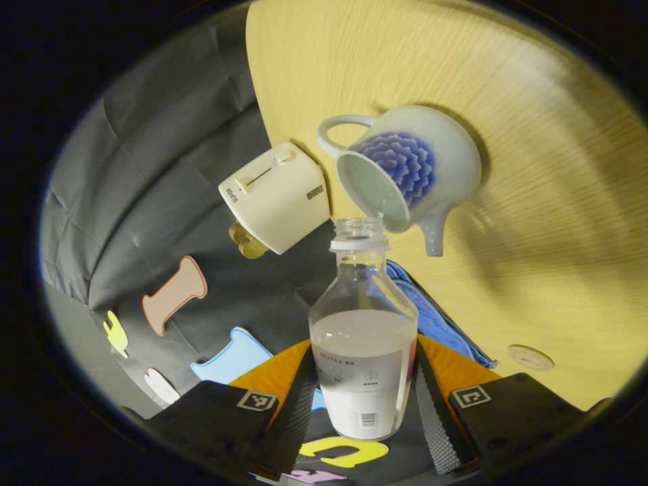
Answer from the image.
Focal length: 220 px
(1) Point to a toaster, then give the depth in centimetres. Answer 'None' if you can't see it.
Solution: [276, 196], 32.4 cm
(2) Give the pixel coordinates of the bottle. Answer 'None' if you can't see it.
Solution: [364, 337]
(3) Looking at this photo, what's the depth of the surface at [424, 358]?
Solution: about 10.0 cm
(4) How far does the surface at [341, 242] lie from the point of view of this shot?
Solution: about 11.3 cm
